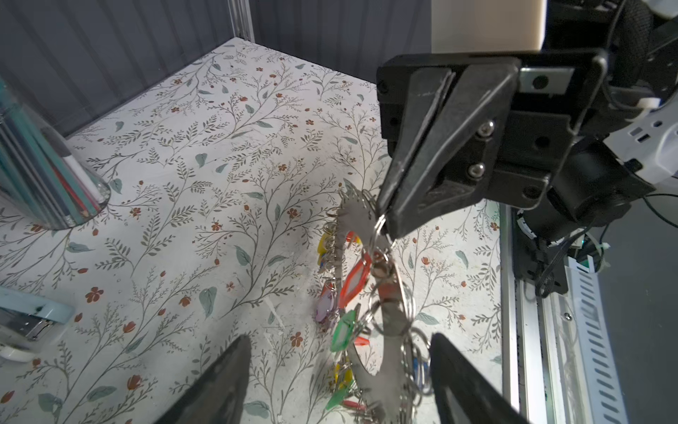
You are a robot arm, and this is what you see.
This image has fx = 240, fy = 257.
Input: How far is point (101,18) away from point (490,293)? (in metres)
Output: 0.740 metres
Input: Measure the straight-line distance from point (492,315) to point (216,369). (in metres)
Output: 0.346 metres
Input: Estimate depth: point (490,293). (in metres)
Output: 0.327 metres
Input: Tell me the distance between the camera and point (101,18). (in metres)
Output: 0.404 metres
